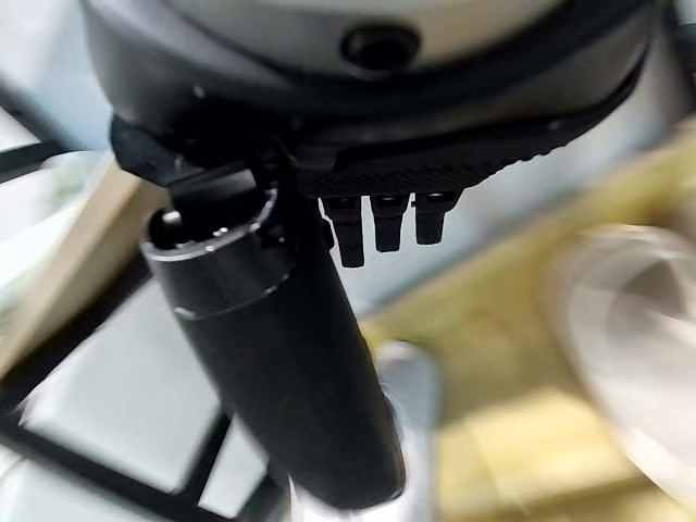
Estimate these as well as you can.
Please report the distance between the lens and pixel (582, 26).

3.7 cm.

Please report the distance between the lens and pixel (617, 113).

28.8 cm.

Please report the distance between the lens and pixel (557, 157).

31.9 cm.

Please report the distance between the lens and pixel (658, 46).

23.1 cm.

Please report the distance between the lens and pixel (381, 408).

8.3 cm.

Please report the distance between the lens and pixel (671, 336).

20.0 cm.

